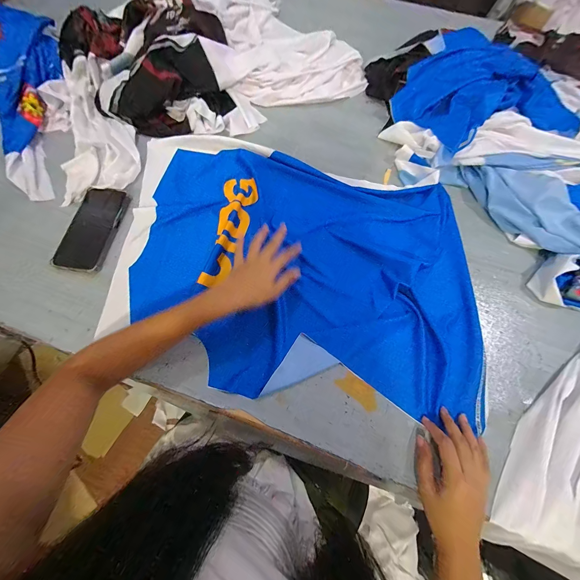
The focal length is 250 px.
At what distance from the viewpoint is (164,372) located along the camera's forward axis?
15.22 inches

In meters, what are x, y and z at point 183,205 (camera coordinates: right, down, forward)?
(-0.203, -0.161, 0.482)

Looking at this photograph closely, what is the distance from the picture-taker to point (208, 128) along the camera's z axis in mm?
547

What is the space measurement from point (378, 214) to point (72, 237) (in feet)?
1.838

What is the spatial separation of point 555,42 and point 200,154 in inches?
38.74

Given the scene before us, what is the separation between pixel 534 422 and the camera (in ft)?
1.189

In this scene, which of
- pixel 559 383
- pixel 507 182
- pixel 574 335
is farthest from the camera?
pixel 507 182

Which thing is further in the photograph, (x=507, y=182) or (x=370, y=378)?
(x=507, y=182)

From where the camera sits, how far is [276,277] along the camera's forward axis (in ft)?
1.269

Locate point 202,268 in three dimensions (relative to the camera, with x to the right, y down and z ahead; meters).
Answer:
(-0.154, -0.039, 0.447)

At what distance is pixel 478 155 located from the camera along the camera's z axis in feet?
1.646

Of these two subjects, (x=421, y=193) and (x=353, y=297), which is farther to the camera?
(x=421, y=193)

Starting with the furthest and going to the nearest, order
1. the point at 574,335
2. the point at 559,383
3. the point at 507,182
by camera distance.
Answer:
the point at 507,182 → the point at 574,335 → the point at 559,383

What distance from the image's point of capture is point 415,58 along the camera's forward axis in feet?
1.858

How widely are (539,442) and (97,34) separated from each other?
107.7 cm

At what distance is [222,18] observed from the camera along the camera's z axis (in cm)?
65.8

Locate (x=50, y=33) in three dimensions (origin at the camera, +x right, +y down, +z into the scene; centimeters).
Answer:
(-55.3, -59.4, 58.5)

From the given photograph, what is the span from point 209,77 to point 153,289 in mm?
490

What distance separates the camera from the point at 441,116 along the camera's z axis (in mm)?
529

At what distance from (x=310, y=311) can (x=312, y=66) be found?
1.952 ft

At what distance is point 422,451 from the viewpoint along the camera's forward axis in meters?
0.343

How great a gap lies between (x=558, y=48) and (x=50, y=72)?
49.66 inches
